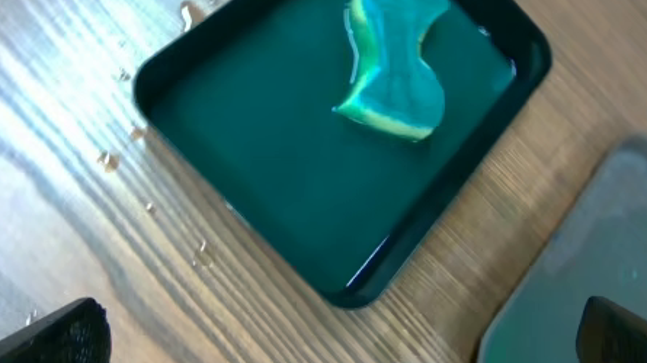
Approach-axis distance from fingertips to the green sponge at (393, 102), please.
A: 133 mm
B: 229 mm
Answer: B
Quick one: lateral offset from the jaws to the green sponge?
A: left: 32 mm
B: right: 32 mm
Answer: B
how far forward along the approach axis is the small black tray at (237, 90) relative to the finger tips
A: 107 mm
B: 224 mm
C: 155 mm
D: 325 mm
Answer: B
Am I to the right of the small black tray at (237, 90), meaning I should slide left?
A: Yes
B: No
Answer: A
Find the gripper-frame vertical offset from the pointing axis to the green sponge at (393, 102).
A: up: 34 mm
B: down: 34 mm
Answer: B
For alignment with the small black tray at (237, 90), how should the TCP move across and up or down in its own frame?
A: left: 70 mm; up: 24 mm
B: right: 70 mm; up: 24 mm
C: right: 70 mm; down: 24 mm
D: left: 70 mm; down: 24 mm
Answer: D
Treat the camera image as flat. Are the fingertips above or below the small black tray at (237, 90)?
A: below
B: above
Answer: A
